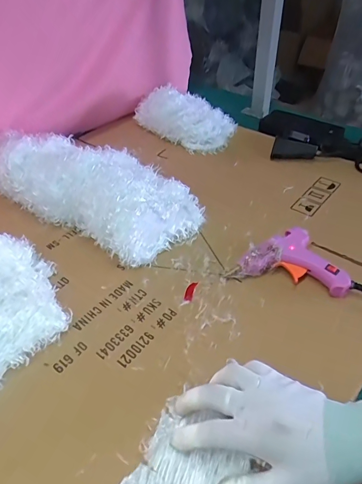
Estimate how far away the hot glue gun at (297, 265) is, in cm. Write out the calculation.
Endpoints: (239, 260), (352, 282)
Real size ≈ 14.4 cm
Apparent size = √((352 − 239)² + (282 − 260)²) = 115 px
Focal length ≈ 370 px
Distance = focal length × real size / apparent size = 370 × 14.4 / 115 = 46.3 cm
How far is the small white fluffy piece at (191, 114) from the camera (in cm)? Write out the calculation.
Endpoints: (143, 98), (229, 141)
Real size ≈ 18.8 cm
Apparent size = √((229 − 143)² + (141 − 98)²) = 96 px
Distance = focal length × real size / apparent size = 370 × 18.8 / 96 = 72.5 cm
